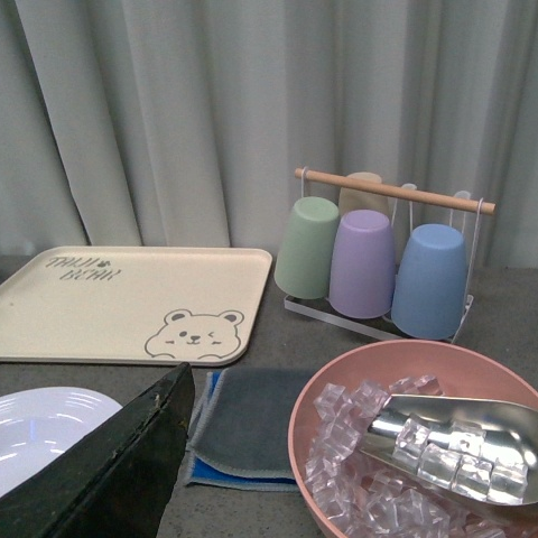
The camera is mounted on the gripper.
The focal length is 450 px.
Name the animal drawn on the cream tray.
A winking bear
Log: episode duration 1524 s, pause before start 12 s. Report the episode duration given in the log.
The episode duration is 1524 s.
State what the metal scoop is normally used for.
It is normally used for scooping up and transferring loose items such as ice cubes.
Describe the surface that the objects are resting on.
A dark grey tabletop
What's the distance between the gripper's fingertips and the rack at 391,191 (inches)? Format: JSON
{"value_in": 17.6}
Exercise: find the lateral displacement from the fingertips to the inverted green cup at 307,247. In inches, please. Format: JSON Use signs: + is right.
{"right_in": -1.4}
